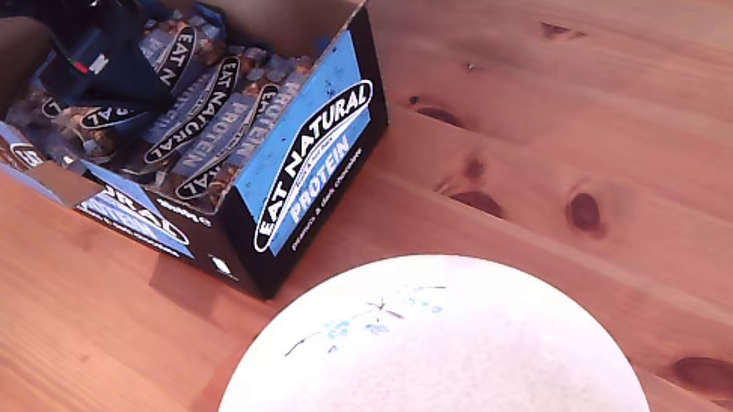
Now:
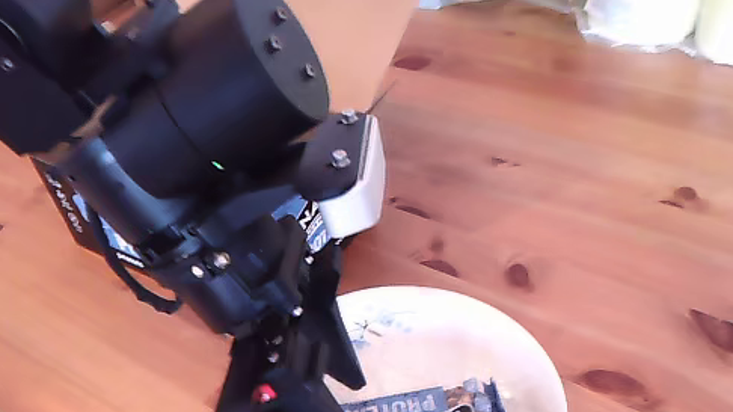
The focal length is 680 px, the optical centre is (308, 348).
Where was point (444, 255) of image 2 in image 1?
[483, 184]
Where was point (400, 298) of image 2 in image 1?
[426, 270]
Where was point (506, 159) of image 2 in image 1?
[565, 26]
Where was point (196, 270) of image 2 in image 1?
moved
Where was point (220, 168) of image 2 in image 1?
moved
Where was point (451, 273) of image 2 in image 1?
[493, 212]
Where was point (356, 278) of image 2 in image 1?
[367, 225]
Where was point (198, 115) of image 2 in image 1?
moved
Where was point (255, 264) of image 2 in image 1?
moved
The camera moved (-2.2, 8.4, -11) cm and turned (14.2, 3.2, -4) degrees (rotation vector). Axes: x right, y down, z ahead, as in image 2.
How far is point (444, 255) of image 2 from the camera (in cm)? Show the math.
In image 1: (483, 184)
Lens distortion: small
With the camera's turn undone = (483, 184) rotated by (-14.2, -3.2, 4) degrees = (444, 367)
Shift in y = 367 - 255 = 112 px
Pixels from centre = 367 - 348 = 19 px
Depth = (focal length · move down - pixels from centre · move ahead) / shift = (680 · 8.4 - 19 · (-11)) / 112 = (5712 - (-209)) / 112 = 5921 / 112 = 52.9 cm
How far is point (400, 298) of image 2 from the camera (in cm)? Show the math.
In image 1: (426, 270)
Lens distortion: small
With the camera's turn undone = (426, 270) rotated by (-14.2, -3.2, 4) degrees = (387, 446)
Shift in y = 446 - 298 = 148 px
Pixels from centre = 446 - 348 = 98 px
Depth = (focal length · move down - pixels from centre · move ahead) / shift = (680 · 8.4 - 98 · (-11)) / 148 = (5712 - (-1078)) / 148 = 6790 / 148 = 45.9 cm
